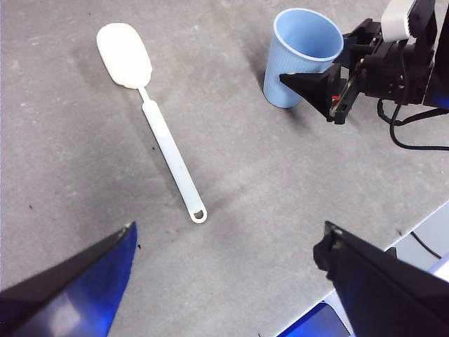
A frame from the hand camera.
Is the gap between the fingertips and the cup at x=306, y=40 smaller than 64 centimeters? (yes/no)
Yes
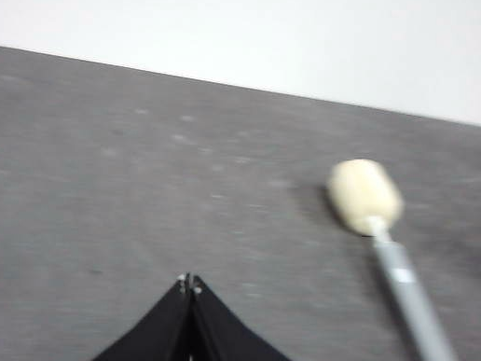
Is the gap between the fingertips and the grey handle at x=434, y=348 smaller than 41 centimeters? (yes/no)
Yes
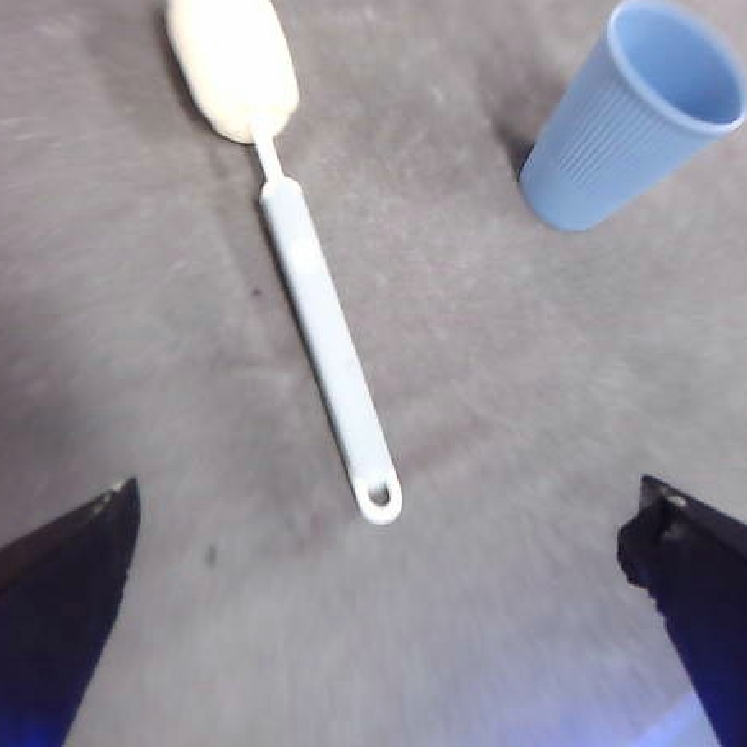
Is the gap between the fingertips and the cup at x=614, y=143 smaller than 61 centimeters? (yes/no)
Yes
